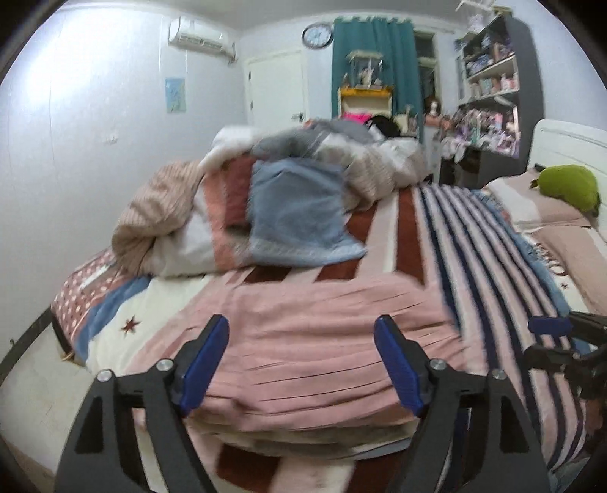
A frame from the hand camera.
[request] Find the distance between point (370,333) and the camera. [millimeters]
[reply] 205 mm
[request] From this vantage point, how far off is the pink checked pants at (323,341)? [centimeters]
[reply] 20.6 cm
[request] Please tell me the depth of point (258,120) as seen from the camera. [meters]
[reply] 2.930 m
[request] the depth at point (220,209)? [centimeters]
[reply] 48.0 cm
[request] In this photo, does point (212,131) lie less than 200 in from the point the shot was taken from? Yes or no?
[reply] yes
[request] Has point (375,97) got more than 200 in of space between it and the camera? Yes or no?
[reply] no
